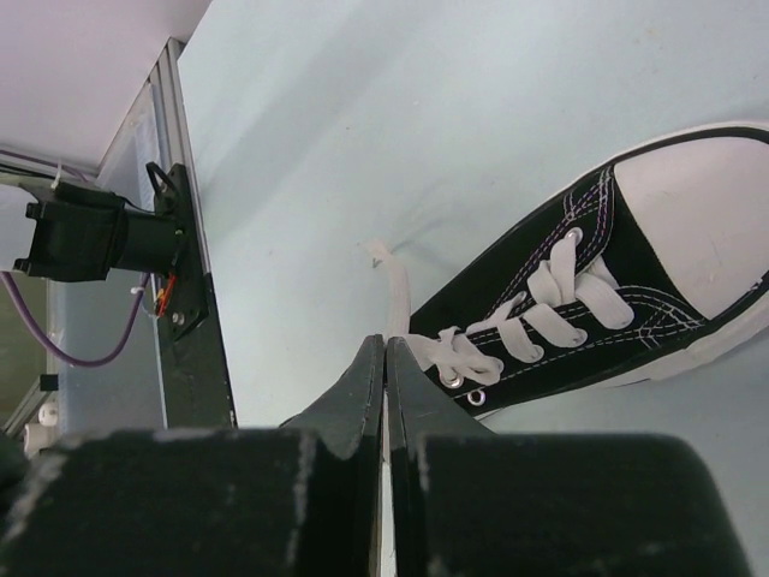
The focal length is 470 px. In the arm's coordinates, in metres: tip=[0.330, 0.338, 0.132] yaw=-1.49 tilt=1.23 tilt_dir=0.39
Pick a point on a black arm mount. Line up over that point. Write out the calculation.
Black arm mount: at (96, 233)
Where the gripper would land: (462, 354)
Offset right in the image ≈ -0.360 m
Offset up in the image ≈ 0.129 m
Image right, in the arm's axes = (cos(yaw), sin(yaw)) = (cos(-1.49), sin(-1.49)) = (0.081, -0.997)
Image up, in the arm's axes = (-sin(yaw), cos(yaw)) = (0.997, 0.081)
Move = offset right × image right + offset up × image up = -0.360 × (0.081, -0.997) + 0.129 × (0.997, 0.081) = (0.099, 0.369) m
Goal = tip + move = (0.330, 0.338) + (0.099, 0.369) = (0.429, 0.707) m
Distance to move = √(0.099² + 0.369²) = 0.382 m
Already lined up (within 0.02 m)? 0.382 ≥ 0.02, so no
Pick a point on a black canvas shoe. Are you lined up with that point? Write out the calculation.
Black canvas shoe: at (600, 302)
Where the gripper would land: (462, 354)
Offset right in the image ≈ 0.049 m
Offset up in the image ≈ 0.015 m
Image right, in the arm's axes = (cos(yaw), sin(yaw)) = (cos(-1.49), sin(-1.49)) = (0.081, -0.997)
Image up, in the arm's axes = (-sin(yaw), cos(yaw)) = (0.997, 0.081)
Move = offset right × image right + offset up × image up = 0.049 × (0.081, -0.997) + 0.015 × (0.997, 0.081) = (0.019, -0.048) m
Goal = tip + move = (0.330, 0.338) + (0.019, -0.048) = (0.349, 0.290) m
Distance to move = √(0.019² + (-0.048)²) = 0.052 m
Lined up (within 0.02 m)? 0.052 ≥ 0.02, so no
